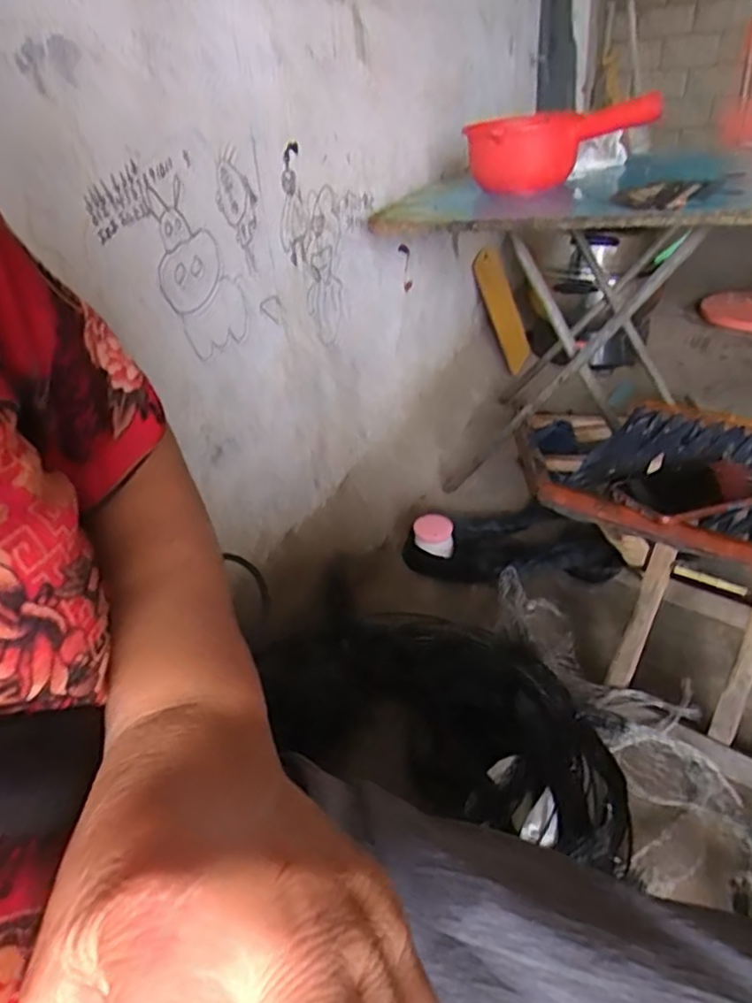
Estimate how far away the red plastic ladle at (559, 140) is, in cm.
100.7
